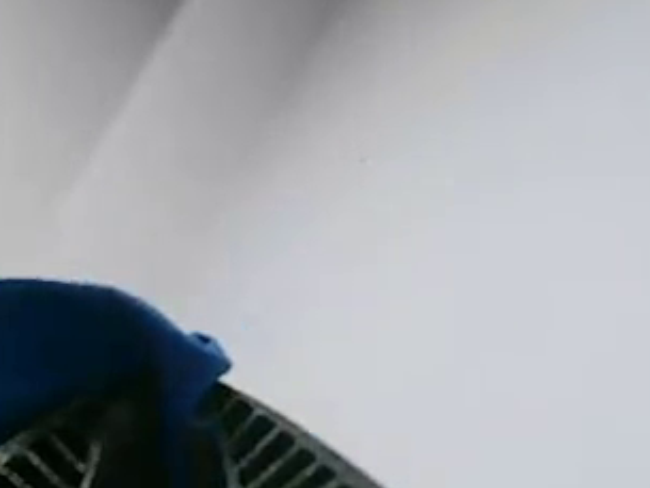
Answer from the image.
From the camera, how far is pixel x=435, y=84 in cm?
111.3
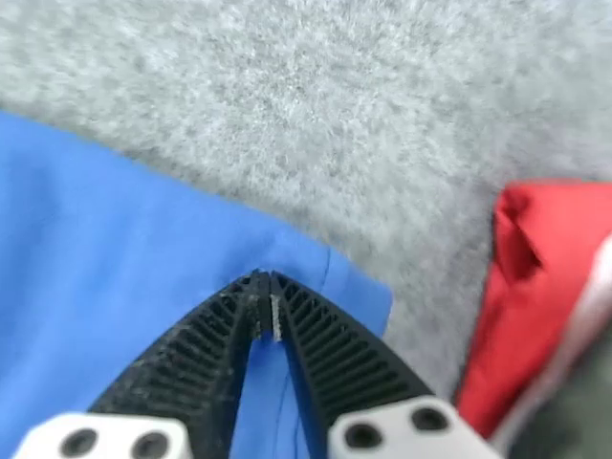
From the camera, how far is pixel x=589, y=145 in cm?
16.9
